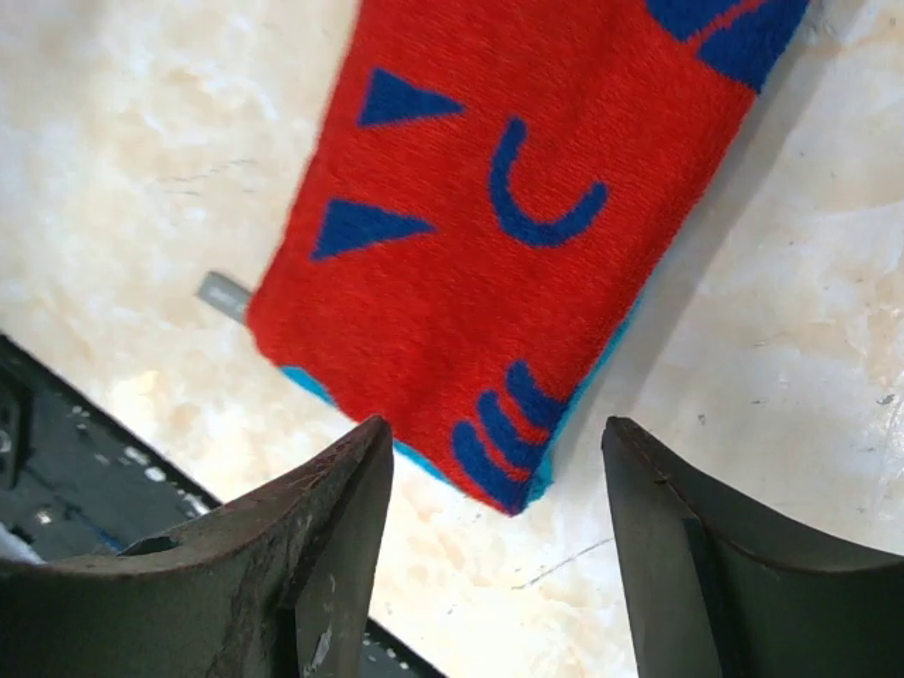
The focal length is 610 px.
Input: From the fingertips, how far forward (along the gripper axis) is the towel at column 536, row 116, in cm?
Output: 8.4
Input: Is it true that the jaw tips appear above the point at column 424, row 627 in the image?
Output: yes
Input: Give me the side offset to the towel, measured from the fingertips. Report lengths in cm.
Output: right by 1.0
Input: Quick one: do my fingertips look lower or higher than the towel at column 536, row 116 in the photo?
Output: lower
